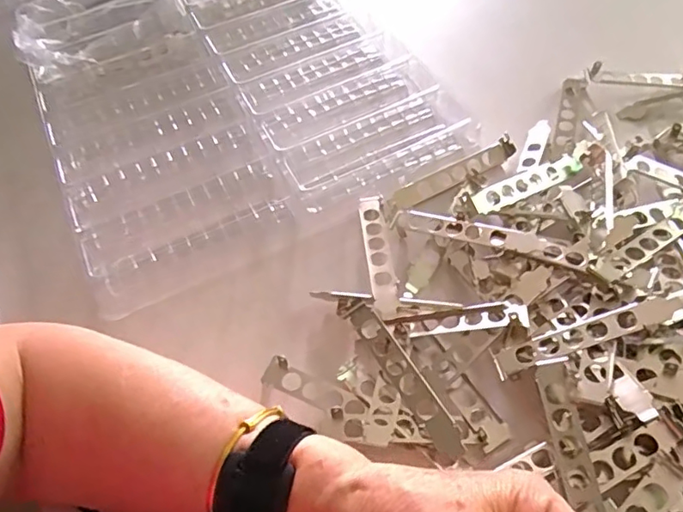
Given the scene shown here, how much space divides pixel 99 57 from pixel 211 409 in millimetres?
424

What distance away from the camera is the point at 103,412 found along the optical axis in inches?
11.50

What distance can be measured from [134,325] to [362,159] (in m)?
0.234

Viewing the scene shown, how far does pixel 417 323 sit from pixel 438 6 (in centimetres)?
82.4

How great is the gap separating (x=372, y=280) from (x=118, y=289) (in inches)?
7.84

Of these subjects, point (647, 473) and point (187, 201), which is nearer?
point (647, 473)

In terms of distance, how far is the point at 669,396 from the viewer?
30.5 centimetres

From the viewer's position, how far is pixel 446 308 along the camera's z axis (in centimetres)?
37.5

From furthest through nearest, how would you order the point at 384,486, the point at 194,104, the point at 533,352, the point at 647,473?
the point at 194,104, the point at 533,352, the point at 647,473, the point at 384,486

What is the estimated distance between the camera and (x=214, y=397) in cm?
30.0

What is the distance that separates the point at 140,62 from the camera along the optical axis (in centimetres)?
57.5

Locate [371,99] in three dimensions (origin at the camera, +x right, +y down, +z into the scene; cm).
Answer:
(3.0, -15.3, 53.3)

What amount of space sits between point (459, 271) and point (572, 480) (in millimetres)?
161

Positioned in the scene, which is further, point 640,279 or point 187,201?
point 187,201

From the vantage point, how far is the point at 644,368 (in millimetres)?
319

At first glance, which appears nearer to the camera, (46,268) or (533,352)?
(533,352)

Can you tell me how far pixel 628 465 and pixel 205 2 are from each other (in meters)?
0.590

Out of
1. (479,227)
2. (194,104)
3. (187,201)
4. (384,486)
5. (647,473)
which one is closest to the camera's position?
(384,486)

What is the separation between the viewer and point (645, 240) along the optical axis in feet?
1.208

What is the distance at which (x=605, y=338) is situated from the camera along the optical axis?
1.072ft

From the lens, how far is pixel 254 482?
0.878 ft

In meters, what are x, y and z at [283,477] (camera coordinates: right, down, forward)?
(-0.028, 0.107, 0.266)

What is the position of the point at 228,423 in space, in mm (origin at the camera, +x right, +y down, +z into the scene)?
(-57, 86, 285)
